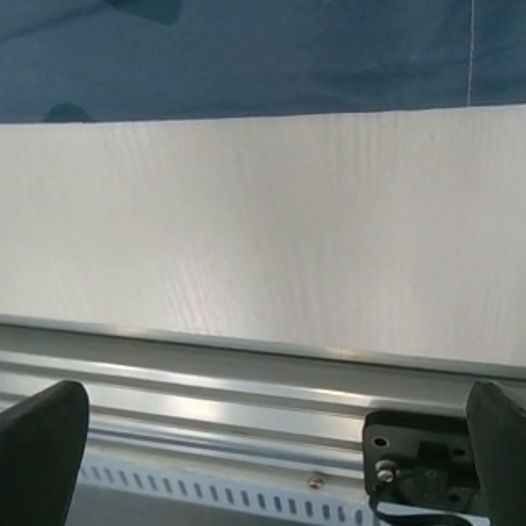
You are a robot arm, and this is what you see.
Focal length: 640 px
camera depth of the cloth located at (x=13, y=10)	9 inches.
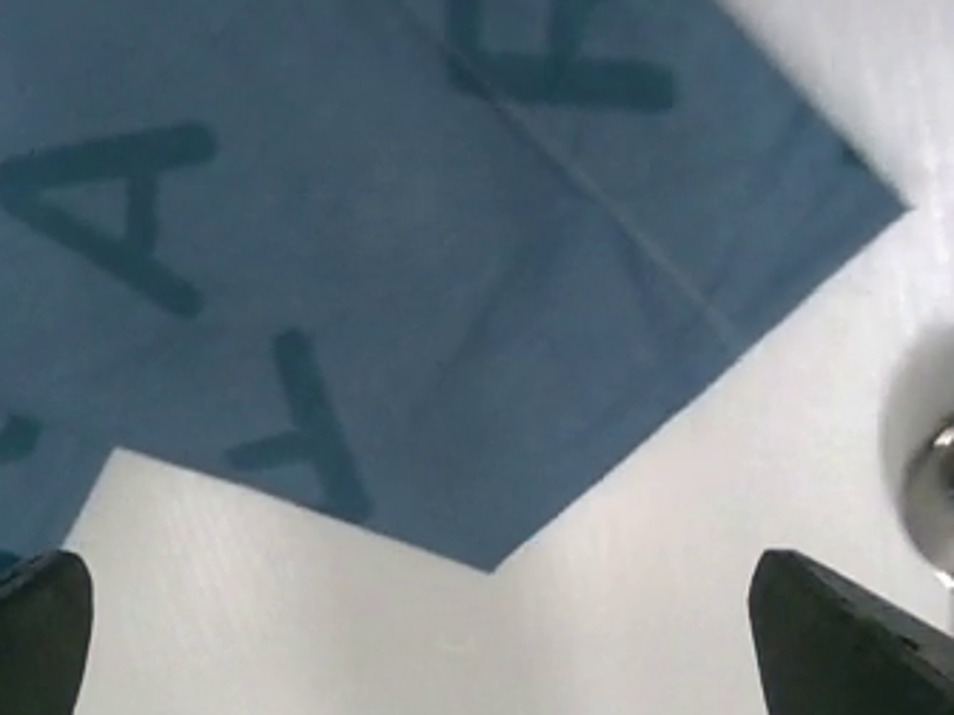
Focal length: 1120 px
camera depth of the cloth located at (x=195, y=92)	11 inches.
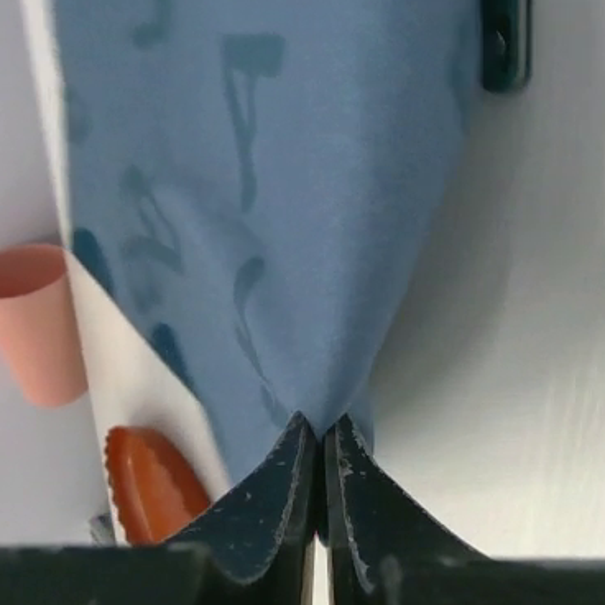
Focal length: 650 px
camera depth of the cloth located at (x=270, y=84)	8 inches.
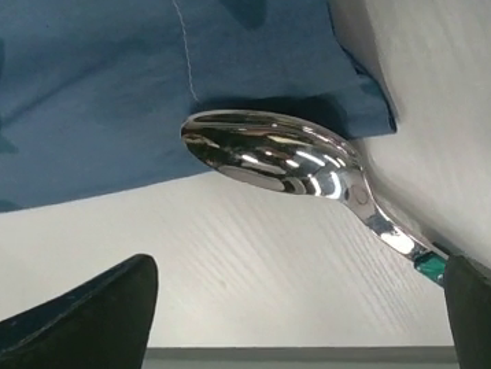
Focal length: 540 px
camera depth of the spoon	7 inches.
